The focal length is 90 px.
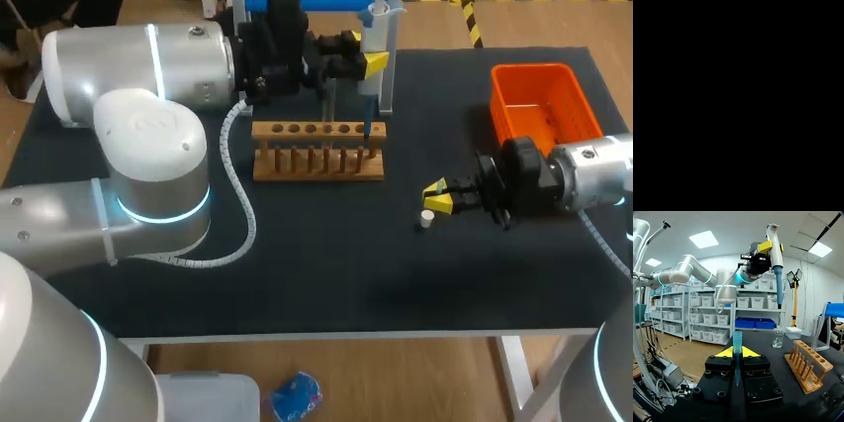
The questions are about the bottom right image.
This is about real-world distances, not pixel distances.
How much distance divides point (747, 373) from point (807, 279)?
10.438ft

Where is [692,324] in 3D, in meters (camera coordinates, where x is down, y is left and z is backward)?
(0.230, 1.262, -2.329)

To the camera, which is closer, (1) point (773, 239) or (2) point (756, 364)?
(2) point (756, 364)

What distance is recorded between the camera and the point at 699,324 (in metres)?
2.12

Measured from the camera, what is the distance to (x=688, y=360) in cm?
137.9

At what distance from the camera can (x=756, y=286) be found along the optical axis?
202.9cm

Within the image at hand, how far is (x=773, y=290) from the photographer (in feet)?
6.04

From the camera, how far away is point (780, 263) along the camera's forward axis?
0.498 feet

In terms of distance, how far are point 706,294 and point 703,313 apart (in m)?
0.55

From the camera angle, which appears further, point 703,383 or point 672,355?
point 672,355

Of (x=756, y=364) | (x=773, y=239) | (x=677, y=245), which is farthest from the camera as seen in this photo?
(x=677, y=245)

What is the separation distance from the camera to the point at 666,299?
7.345 ft

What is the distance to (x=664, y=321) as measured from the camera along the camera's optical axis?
8.442ft

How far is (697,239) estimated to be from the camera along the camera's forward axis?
59.16 inches

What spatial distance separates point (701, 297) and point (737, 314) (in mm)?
1043

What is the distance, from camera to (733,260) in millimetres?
2398

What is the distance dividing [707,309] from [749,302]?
1.24 metres

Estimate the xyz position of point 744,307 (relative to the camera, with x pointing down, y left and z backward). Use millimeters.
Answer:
(-206, -138, -2011)

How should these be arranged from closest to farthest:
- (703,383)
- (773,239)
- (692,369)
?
(703,383) → (773,239) → (692,369)

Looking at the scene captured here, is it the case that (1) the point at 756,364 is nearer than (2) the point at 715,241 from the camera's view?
Yes

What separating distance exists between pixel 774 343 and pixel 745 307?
1.56m

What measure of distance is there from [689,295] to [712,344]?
1384 mm

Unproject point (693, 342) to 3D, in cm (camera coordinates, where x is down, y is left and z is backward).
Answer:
(69.4, 121.1, -220.2)
